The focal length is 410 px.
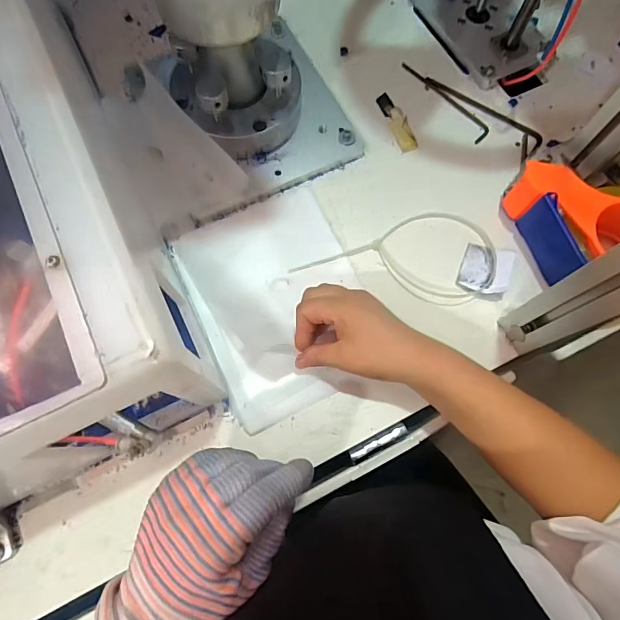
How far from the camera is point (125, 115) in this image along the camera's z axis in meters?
0.463

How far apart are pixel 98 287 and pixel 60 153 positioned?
0.312 feet

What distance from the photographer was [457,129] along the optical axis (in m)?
0.490

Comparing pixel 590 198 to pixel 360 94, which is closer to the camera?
pixel 590 198

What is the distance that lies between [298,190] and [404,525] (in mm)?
340

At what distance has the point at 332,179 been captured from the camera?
0.467 metres

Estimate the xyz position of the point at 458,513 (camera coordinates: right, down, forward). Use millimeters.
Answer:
(104, 142, 289)

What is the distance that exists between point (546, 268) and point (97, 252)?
16.27 inches

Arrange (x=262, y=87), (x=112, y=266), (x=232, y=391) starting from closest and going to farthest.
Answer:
1. (x=112, y=266)
2. (x=232, y=391)
3. (x=262, y=87)

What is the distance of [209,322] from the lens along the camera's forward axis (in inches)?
16.24

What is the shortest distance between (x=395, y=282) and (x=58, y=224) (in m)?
0.305

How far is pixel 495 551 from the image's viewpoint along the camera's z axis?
25.4 cm

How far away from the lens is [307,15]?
53.5cm

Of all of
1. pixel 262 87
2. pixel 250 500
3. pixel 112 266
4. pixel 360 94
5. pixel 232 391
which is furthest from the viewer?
pixel 360 94

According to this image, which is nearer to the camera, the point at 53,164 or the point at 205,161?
the point at 53,164

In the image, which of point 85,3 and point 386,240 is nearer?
point 386,240

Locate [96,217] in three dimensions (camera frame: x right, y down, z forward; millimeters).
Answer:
(-123, -53, 240)

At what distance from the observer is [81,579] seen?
13.83 inches

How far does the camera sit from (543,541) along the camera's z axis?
319 millimetres

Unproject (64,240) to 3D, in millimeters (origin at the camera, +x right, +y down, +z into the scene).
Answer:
(-139, -39, 235)

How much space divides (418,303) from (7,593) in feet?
1.450

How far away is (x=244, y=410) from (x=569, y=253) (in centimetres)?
33.9

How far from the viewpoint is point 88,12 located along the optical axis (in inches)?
21.09
